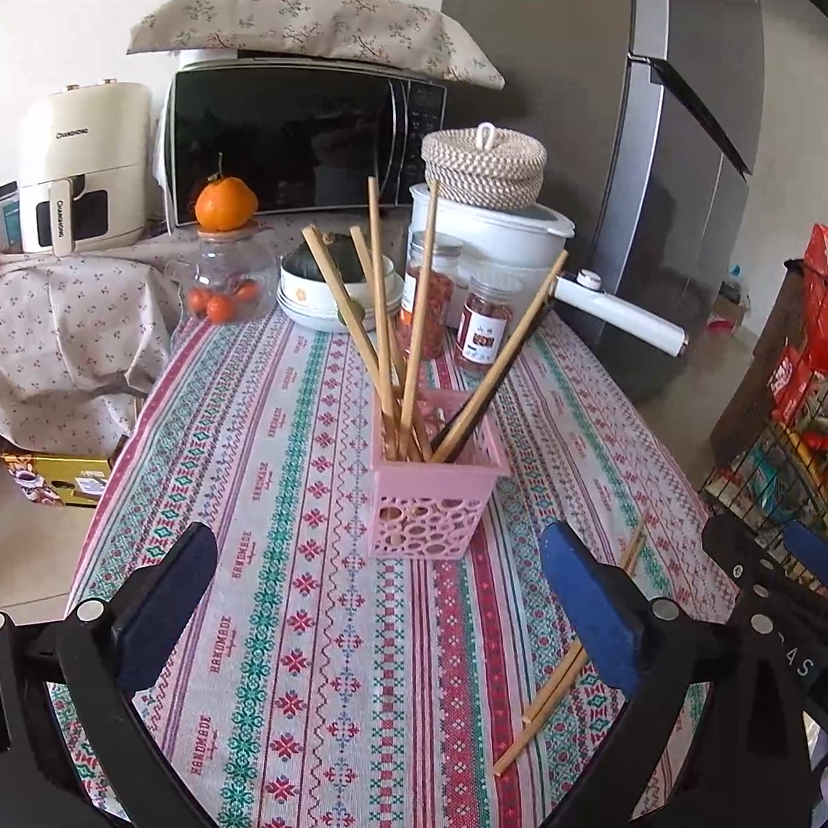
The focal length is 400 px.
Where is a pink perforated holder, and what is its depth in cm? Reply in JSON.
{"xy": [426, 509], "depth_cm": 24.0}
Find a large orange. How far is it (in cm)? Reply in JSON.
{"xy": [227, 204], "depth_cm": 41.6}
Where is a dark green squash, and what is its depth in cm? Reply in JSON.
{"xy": [300, 263], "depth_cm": 47.6}
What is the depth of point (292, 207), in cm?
56.6
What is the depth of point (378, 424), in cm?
23.4
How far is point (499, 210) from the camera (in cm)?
43.5
